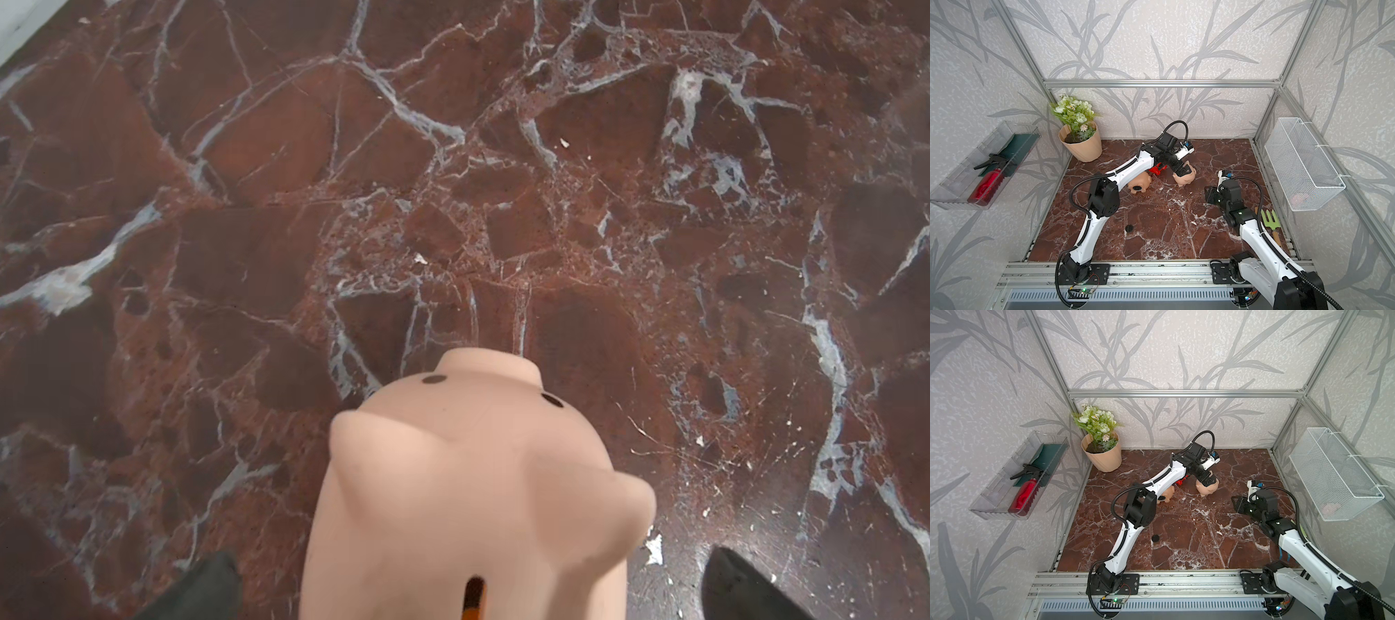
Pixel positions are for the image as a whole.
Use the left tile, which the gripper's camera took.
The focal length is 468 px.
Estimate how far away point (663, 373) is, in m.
0.231
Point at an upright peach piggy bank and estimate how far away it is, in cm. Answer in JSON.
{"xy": [468, 545], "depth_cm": 11.0}
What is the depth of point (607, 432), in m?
0.220
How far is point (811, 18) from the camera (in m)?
0.300
